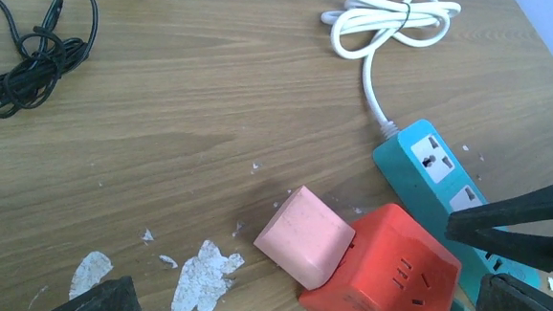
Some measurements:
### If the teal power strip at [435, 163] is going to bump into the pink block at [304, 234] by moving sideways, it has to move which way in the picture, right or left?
left

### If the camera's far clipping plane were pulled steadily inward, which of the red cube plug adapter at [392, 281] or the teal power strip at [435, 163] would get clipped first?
the teal power strip

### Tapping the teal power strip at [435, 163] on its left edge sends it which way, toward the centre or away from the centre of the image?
away from the centre

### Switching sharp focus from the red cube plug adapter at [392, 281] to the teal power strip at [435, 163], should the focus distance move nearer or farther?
farther

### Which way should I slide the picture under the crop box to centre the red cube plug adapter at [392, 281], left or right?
left

